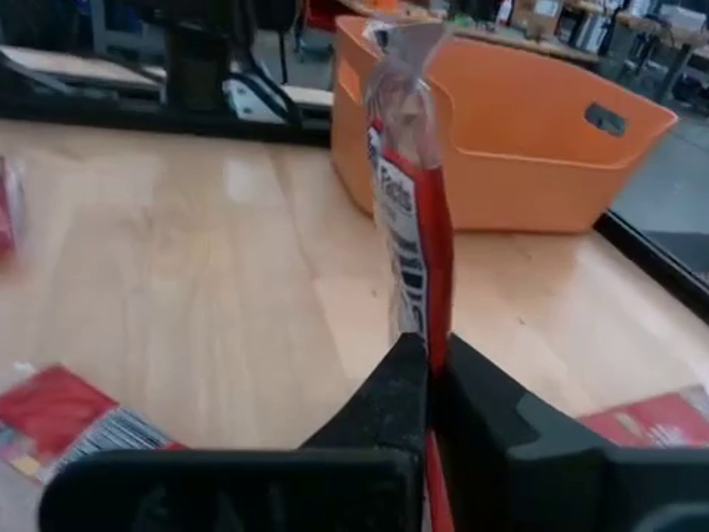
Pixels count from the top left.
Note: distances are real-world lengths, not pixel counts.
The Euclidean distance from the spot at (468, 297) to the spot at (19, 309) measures 10 inches.
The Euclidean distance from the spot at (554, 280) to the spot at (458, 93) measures 9 inches.
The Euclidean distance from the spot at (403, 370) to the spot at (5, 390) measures 7 inches.
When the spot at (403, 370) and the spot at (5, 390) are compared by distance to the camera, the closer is the spot at (403, 370).
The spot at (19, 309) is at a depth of 9 inches.
